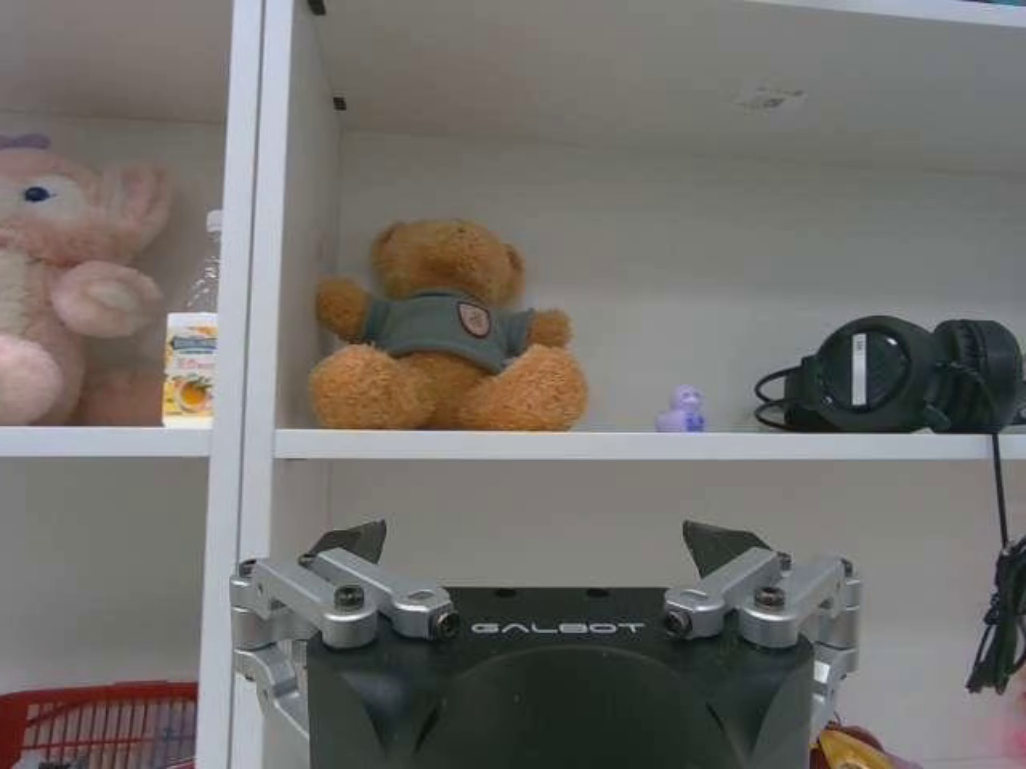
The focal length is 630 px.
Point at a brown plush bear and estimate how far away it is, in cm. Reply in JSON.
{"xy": [425, 361], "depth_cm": 51.1}
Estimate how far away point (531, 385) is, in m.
0.453
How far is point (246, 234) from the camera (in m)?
0.401
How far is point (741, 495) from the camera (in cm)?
67.1
